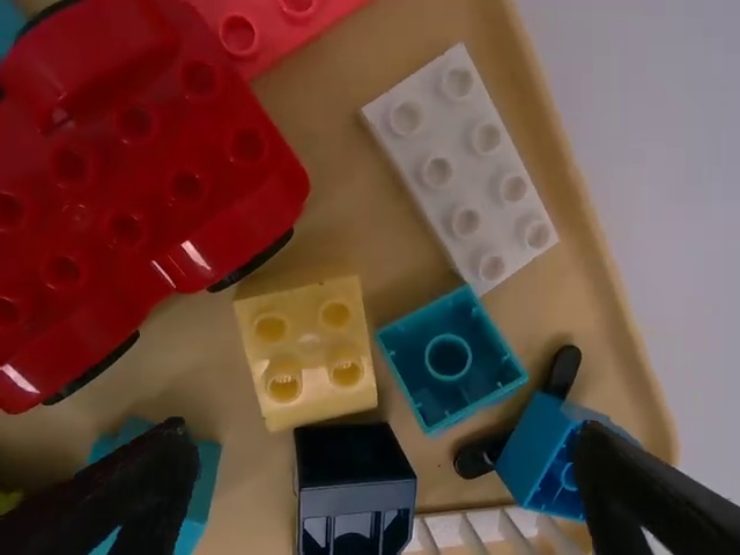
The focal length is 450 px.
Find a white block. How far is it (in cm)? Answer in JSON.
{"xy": [464, 175], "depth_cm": 12.9}
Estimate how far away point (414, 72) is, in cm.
12.6
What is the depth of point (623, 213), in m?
0.155
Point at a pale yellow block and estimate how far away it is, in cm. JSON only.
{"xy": [322, 386], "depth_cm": 12.4}
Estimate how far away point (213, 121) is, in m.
0.099
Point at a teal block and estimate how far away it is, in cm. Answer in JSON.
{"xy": [453, 357], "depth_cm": 13.4}
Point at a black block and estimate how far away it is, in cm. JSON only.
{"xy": [355, 474], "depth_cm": 12.6}
